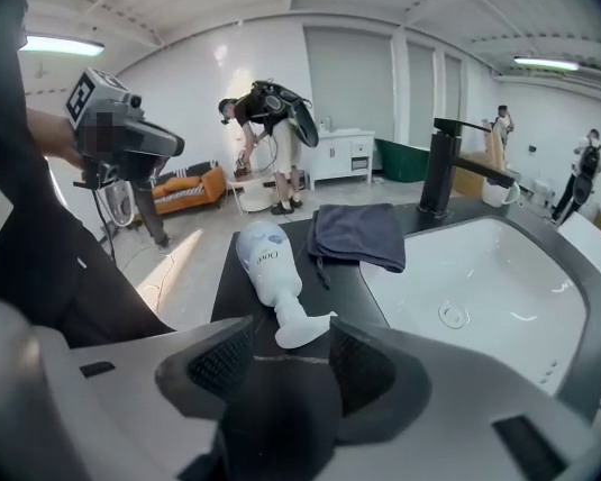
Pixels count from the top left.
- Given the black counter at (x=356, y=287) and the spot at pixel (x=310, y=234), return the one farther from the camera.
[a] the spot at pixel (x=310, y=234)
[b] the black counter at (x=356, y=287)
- a
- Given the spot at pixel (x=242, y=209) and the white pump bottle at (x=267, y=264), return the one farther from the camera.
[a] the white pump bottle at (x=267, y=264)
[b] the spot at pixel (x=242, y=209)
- b
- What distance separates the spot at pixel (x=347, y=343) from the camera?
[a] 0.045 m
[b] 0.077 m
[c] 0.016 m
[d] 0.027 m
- b
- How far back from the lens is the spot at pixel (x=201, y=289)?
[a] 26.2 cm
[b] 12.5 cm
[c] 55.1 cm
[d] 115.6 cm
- d
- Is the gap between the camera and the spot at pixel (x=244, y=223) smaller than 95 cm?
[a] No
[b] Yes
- a
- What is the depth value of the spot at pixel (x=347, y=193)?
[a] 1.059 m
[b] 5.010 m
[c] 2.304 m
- c
